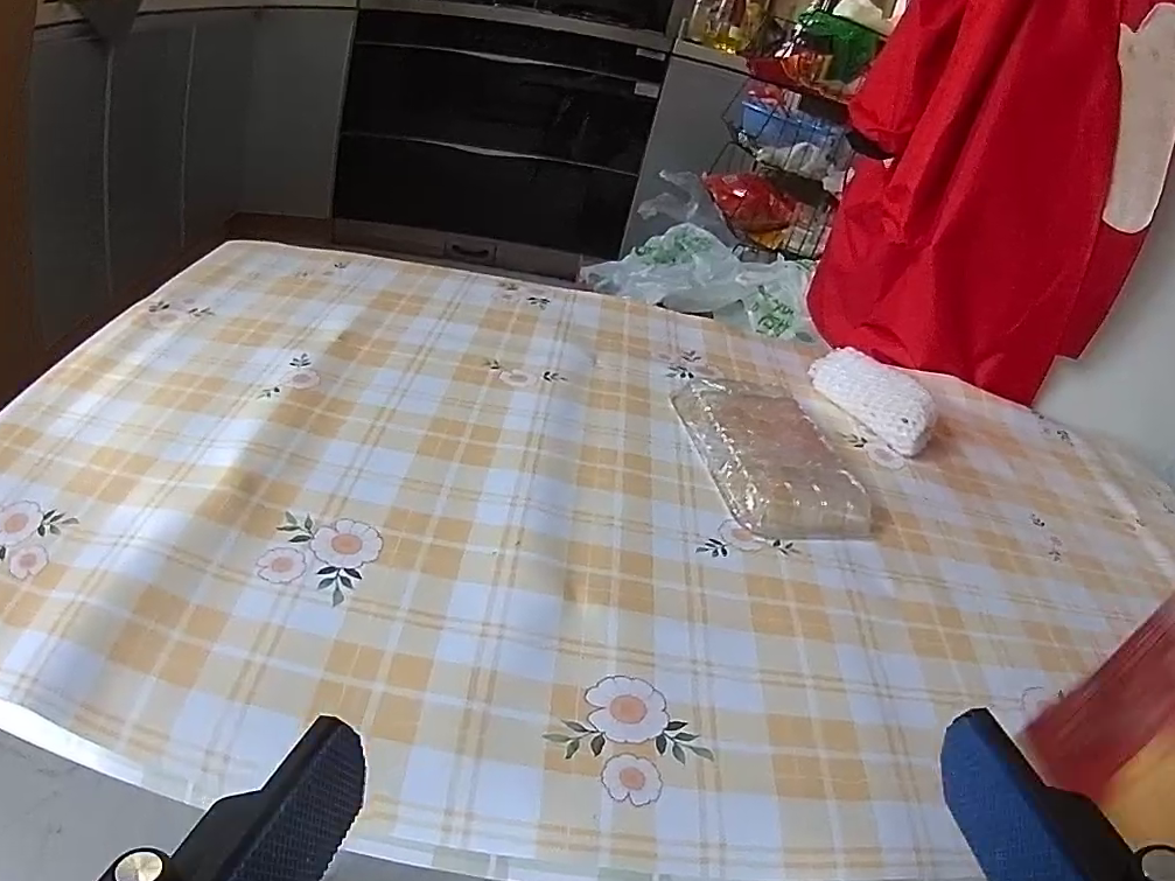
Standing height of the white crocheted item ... 48 millimeters.
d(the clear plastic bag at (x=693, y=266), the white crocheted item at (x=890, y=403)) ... 858 millimeters.
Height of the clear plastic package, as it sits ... 24 millimeters.
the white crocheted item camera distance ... 601 millimeters.
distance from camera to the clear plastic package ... 486 millimeters.
